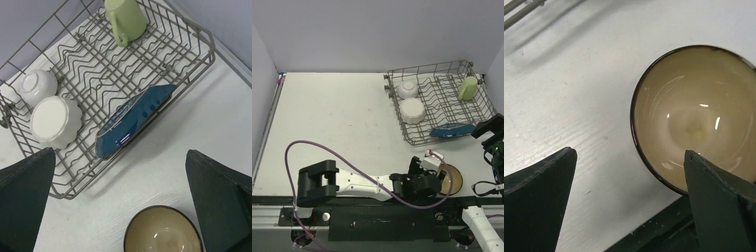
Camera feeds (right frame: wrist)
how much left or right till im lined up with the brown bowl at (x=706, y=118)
right 3.0 inches
